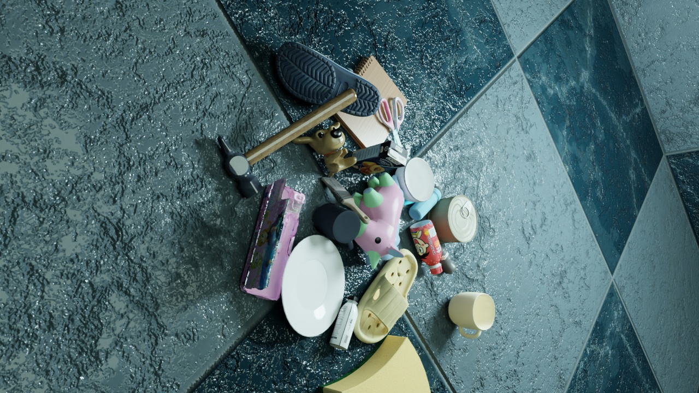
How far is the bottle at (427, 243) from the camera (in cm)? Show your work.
Edge pixels: (419, 221), (436, 274)
Physical size parallel to the image plane ~ 14.4 cm
Size in the image = sqrt((436 - 419)**2 + (274 - 221)**2) = 56 px
Focal length ~ 500 px
Depth = focal length * physical size / size in the image = 500 * 14.4 / 56 = 128.6 cm
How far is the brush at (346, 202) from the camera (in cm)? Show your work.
Edge pixels: (323, 176), (368, 223)
Physical size parallel to the image plane ~ 14.2 cm
Size in the image = sqrt((368 - 323)**2 + (223 - 176)**2) = 65 px
Depth = focal length * physical size / size in the image = 500 * 14.2 / 65 = 109.2 cm
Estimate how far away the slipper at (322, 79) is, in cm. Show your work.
Edge pixels: (275, 58), (377, 109)
Physical size parallel to the image plane ~ 25.3 cm
Size in the image = sqrt((377 - 275)**2 + (109 - 58)**2) = 114 px
Depth = focal length * physical size / size in the image = 500 * 25.3 / 114 = 111.0 cm
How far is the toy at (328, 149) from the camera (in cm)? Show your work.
Edge pixels: (295, 143), (338, 122)
Physical size parallel to the image plane ~ 10.6 cm
Size in the image = sqrt((338 - 295)**2 + (143 - 122)**2) = 48 px
Depth = focal length * physical size / size in the image = 500 * 10.6 / 48 = 110.4 cm
